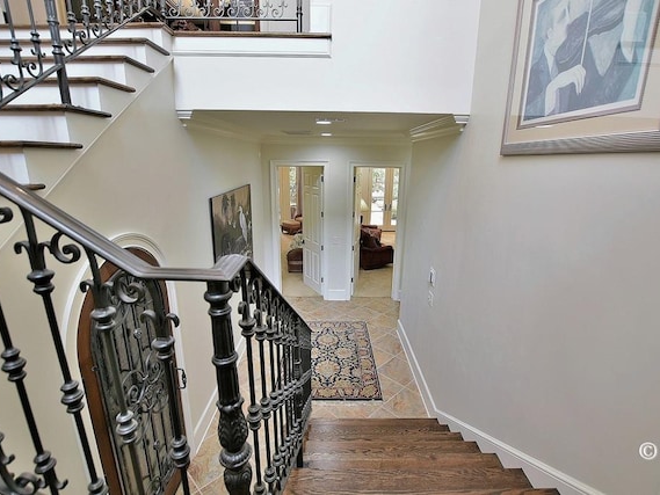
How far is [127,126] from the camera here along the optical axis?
1.96 meters

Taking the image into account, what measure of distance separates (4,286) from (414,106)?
2477 millimetres

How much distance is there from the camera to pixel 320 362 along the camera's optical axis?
4386 millimetres

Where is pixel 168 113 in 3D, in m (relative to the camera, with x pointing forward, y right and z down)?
(2.40, -1.14, -0.95)

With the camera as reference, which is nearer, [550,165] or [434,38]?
[550,165]

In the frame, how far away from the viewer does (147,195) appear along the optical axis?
218 centimetres

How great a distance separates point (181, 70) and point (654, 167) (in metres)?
2.72

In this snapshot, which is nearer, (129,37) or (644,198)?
(644,198)

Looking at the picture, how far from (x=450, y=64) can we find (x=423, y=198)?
62.6 inches

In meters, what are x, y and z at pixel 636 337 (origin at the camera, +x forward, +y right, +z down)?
(1.18, 1.09, 0.32)

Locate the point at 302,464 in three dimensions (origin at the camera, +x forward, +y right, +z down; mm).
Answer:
(1990, -163, 1281)

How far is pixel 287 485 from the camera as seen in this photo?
1.66 metres

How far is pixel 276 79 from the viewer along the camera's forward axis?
2.44 m

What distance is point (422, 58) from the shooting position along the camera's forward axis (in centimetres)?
237

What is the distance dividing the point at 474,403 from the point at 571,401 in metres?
1.01

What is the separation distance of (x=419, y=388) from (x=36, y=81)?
13.0 feet

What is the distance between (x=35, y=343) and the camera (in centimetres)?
138

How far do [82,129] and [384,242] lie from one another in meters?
9.01

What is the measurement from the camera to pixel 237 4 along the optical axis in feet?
8.71

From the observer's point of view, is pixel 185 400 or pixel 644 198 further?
pixel 185 400

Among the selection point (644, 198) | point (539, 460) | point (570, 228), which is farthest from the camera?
point (539, 460)

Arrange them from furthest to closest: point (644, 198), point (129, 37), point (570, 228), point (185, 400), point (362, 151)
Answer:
point (362, 151)
point (185, 400)
point (129, 37)
point (570, 228)
point (644, 198)

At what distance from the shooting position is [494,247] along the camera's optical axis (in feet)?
6.84
